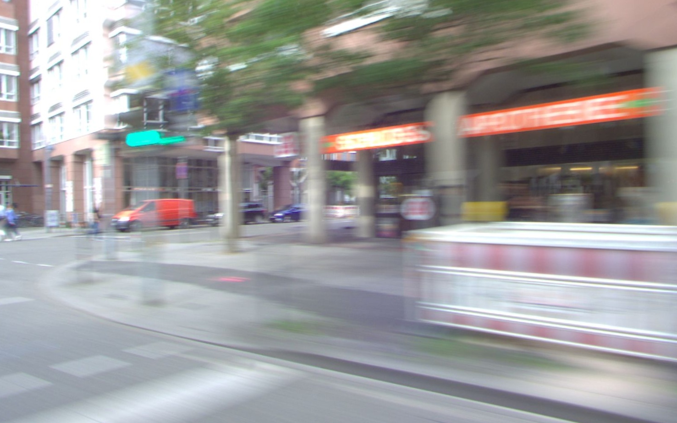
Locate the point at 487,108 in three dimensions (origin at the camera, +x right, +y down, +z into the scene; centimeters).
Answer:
(459, -307, 1410)

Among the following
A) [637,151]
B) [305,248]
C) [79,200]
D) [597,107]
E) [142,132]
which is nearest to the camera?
[142,132]

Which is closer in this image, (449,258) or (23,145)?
(449,258)

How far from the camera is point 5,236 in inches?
738

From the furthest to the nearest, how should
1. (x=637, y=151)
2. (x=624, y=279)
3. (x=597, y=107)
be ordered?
(x=637, y=151) > (x=597, y=107) > (x=624, y=279)

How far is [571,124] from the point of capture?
10.2m

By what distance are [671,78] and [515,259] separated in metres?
7.14

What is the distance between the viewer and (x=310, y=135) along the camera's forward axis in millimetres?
15288

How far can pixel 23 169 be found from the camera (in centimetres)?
3540

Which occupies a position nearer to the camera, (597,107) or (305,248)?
(597,107)

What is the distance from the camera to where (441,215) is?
28.8ft

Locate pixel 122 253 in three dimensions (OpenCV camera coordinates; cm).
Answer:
(-662, 125, 1353)

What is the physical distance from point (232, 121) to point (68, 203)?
26.2 metres

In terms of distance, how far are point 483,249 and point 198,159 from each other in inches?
1375

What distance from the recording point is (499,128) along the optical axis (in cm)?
1121

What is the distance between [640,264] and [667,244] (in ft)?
7.16

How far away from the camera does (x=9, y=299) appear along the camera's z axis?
7.14 m

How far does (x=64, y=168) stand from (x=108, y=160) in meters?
25.5

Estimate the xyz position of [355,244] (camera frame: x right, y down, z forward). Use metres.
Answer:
(0.57, 1.06, 15.13)

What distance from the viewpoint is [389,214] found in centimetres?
1670

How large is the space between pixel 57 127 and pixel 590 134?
3339 cm

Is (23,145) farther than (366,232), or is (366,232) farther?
(23,145)

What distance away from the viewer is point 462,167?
12.0 m
